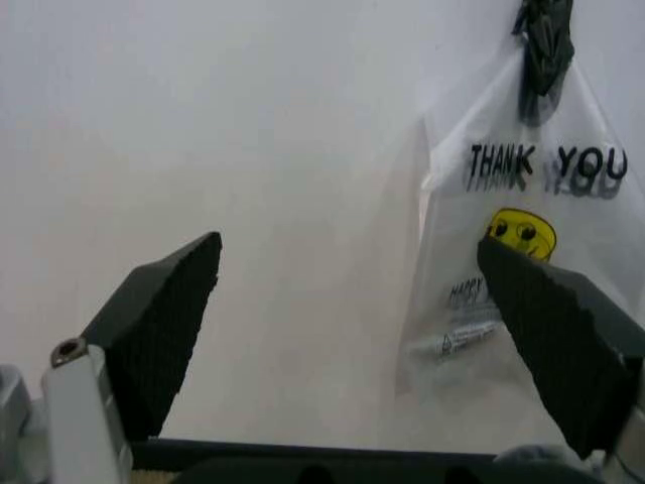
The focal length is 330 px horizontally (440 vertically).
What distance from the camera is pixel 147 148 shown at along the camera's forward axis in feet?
1.46

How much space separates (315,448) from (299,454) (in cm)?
3.0

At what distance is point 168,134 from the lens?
440mm

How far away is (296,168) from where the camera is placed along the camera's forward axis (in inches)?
18.01

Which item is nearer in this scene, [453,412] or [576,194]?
[576,194]

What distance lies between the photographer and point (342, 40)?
41.9 cm

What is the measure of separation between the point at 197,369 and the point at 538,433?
0.61 meters

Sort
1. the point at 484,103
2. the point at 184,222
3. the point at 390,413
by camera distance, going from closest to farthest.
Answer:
the point at 484,103, the point at 184,222, the point at 390,413

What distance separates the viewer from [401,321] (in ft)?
1.72

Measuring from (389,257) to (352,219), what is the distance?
0.07m

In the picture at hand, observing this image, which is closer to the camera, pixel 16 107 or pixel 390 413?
pixel 16 107

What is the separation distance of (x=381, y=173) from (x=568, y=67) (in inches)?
9.97

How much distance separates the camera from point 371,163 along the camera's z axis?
459 mm

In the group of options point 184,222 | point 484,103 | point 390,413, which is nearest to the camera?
point 484,103

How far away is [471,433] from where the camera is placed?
0.58 meters

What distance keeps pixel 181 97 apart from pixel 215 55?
0.06m

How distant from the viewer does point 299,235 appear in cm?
48.1

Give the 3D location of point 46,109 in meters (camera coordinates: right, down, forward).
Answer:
(-0.361, -0.133, 0.427)

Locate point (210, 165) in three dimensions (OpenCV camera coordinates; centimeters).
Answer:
(-15.3, -8.1, 45.2)

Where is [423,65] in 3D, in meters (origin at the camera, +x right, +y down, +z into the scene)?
(0.136, -0.177, 0.429)

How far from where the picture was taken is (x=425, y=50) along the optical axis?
0.42 metres

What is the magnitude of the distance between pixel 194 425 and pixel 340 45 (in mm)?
509

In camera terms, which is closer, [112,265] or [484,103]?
[484,103]
